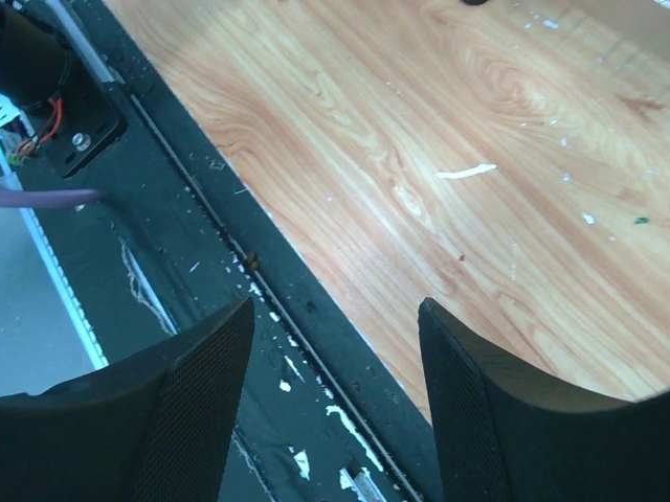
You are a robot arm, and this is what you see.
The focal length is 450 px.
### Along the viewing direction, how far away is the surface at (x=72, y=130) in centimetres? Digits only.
37.1

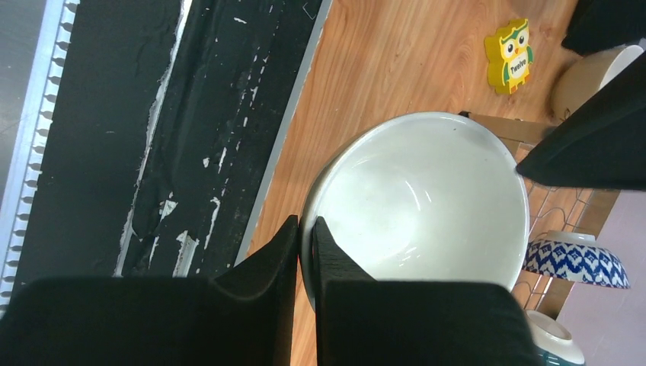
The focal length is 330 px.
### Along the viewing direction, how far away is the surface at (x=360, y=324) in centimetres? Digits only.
3.1

